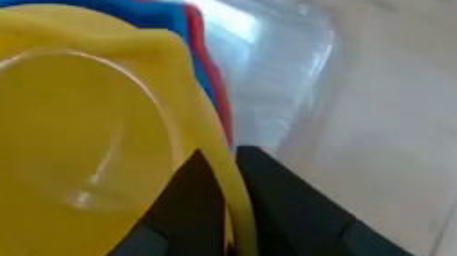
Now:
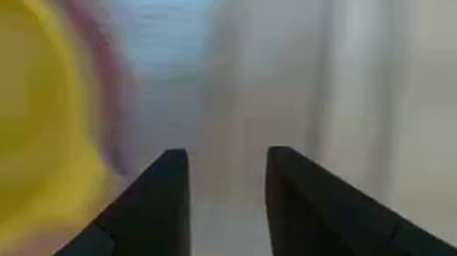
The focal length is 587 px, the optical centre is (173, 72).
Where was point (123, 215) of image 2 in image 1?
on the gripper
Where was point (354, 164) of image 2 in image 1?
out of view
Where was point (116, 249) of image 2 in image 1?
on the gripper
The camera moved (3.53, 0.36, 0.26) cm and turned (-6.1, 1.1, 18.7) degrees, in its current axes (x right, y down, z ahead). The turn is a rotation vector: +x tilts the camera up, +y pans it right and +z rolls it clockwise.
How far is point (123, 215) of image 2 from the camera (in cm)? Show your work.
In image 1: it moves with the camera, so can't triangulate
Depth by eye ≈ 7.6 cm
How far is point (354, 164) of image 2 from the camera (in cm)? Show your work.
In image 1: out of view, so can't triangulate
Depth by eye ≈ 21.2 cm
